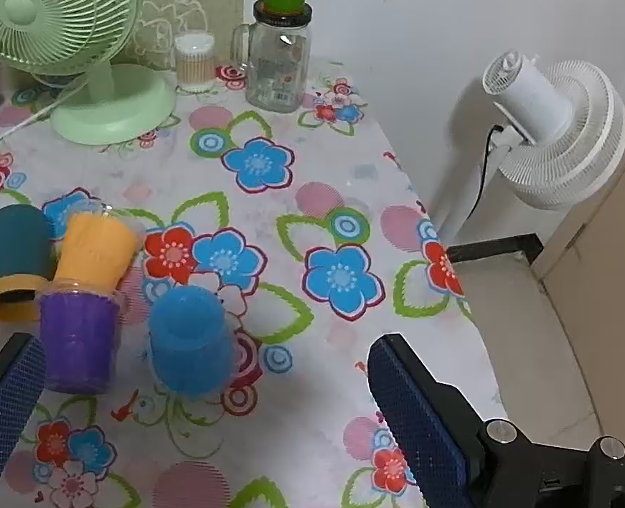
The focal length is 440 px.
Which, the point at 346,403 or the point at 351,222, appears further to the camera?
the point at 351,222

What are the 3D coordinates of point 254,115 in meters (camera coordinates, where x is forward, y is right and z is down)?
(0.560, -0.073, -0.182)

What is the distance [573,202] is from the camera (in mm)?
658

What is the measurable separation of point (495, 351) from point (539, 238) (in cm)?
43.3

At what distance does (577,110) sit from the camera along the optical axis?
0.644 meters

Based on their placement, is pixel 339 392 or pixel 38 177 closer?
pixel 339 392

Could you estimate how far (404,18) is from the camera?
0.656 m

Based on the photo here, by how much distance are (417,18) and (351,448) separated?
0.653 metres

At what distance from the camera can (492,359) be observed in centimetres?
124.9

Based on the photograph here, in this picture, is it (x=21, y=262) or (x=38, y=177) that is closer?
(x=21, y=262)

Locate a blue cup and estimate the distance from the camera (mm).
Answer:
[191, 340], 284 mm

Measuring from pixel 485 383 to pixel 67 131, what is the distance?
1.843 feet

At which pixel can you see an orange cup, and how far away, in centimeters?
(95, 251), 33.3 centimeters

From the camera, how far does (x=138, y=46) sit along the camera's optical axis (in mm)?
565

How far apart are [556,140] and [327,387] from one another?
0.590 m

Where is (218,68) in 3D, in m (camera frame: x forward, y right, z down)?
(0.622, -0.135, -0.283)

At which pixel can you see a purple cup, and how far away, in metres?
(76, 340), 0.288 metres

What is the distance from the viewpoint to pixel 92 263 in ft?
1.081

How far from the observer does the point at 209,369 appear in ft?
1.012

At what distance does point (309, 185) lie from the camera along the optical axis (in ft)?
1.629

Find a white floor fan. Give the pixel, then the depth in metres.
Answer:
(552, 133), 0.660 metres
